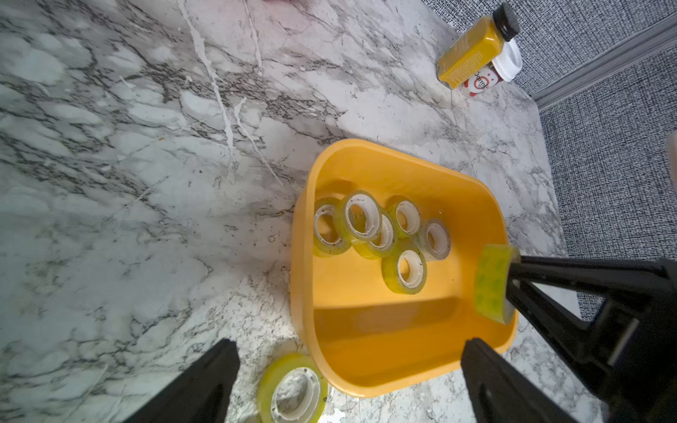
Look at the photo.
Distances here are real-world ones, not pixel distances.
Any idea how far the spot at (294, 378) is from the spot at (90, 236)?
Approximately 15.5 cm.
Next: the spot at (90, 236) or the spot at (587, 253), which is closer to the camera?
Looks like the spot at (90, 236).
hey which is further back, the spot at (202, 251) or the spot at (260, 22)
The spot at (260, 22) sits farther back.
Can you tell how far the spot at (294, 378) is from the camera?
Somewhere near 17.7 cm.
Depth of the spot at (324, 237) from the viewer?
The spot at (324, 237) sits about 20.7 cm away.
depth of the spot at (387, 204)
25.4 cm from the camera.
